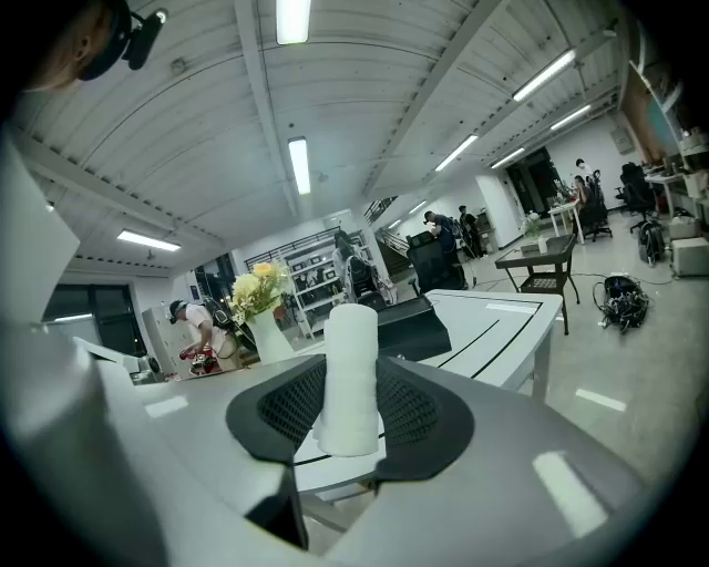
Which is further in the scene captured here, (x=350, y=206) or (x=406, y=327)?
(x=350, y=206)

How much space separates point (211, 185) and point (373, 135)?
2.591m

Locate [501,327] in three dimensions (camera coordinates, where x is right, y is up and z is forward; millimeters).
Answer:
(354, -121, 312)

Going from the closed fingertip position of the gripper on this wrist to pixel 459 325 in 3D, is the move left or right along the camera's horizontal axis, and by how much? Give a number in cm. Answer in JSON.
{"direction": "right", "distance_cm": 30.8}

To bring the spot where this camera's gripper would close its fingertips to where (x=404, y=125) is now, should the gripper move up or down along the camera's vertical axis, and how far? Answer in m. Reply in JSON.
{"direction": "up", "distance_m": 2.346}

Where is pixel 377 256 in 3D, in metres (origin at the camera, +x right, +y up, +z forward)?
(0.620, 0.524, 4.226)

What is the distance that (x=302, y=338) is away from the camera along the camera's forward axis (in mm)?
3617

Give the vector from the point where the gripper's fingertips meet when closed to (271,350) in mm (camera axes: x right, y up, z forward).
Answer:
(-192, -129, 261)

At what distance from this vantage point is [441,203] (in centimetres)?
440.5

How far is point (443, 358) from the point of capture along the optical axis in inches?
12.67

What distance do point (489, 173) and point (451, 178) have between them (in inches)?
47.91

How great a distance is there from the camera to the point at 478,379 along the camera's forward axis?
22.5 centimetres

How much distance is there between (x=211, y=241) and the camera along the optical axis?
2.971m

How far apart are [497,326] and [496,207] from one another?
559.0 cm

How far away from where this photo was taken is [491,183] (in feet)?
12.237

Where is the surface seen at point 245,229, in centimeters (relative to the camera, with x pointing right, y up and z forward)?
(-258.9, 113.2, 354.5)

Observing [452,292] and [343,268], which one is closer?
[452,292]

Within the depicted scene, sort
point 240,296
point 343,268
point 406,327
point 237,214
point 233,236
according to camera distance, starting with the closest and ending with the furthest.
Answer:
1. point 240,296
2. point 406,327
3. point 343,268
4. point 237,214
5. point 233,236

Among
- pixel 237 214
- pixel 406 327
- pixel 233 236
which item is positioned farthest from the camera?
pixel 233 236

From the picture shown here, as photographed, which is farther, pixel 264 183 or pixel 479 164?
pixel 479 164

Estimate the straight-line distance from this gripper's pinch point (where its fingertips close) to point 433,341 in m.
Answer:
0.303

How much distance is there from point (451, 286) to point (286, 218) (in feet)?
12.847

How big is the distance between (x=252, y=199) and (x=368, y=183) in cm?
265.3

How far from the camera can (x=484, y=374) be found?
225mm

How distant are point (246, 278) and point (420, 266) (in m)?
2.148

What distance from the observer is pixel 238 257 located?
469.2 centimetres

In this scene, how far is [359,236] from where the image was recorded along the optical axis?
402.1 cm
